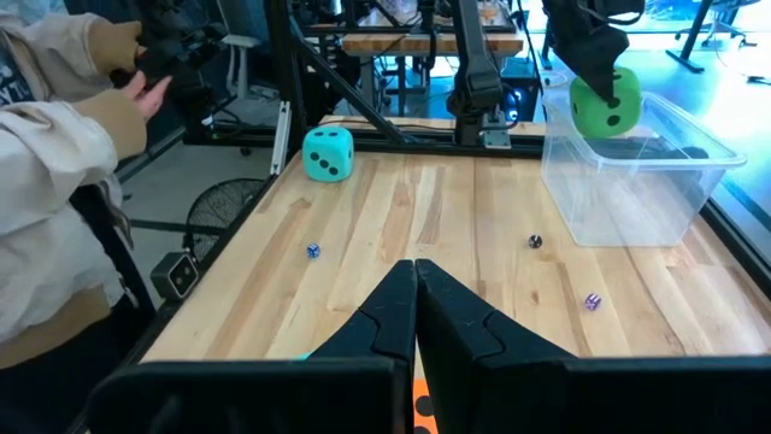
Query: If the arms must not cross, with one working from the image's left and the other from its right, which object goes to the right arm, the teal die located at 328,144 or the green die located at 604,119?
A) the teal die B) the green die
Result: B)
Query: Suppose this picture is shown in a mirrored, selfie-style preview. Does the teal die located at 328,144 appear on the left or right side of the green die located at 604,119?
A) right B) left
Result: A)
